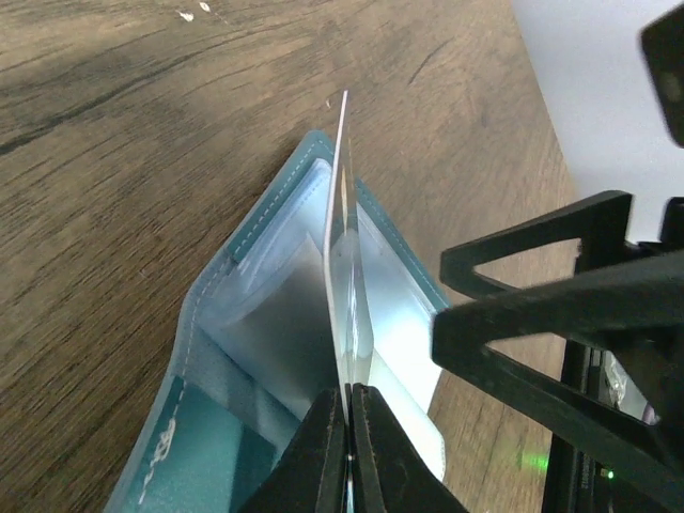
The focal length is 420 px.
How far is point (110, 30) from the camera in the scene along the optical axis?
10.2cm

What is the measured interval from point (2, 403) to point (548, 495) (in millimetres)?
304

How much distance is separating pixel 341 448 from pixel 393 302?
94 millimetres

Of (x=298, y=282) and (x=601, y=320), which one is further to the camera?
(x=298, y=282)

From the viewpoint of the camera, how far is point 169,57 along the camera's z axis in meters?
0.11

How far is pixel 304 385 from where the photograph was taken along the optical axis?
117 mm

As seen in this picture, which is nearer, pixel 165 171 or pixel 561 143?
pixel 165 171

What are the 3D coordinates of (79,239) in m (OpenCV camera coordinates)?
(-0.058, -0.004, 0.090)

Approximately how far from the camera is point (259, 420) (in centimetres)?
11.3

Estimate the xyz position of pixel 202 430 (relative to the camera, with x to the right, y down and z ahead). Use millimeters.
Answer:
(-35, 41, 101)

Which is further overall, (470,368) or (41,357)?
(470,368)

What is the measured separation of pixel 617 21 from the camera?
1.258ft

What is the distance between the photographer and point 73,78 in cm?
9.4

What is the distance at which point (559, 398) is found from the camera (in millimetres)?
107

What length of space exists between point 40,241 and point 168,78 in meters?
0.05

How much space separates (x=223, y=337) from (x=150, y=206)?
3.7 centimetres

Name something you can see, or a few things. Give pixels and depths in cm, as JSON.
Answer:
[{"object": "holder", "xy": [215, 429], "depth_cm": 10.4}]

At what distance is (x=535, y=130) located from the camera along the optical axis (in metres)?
0.36
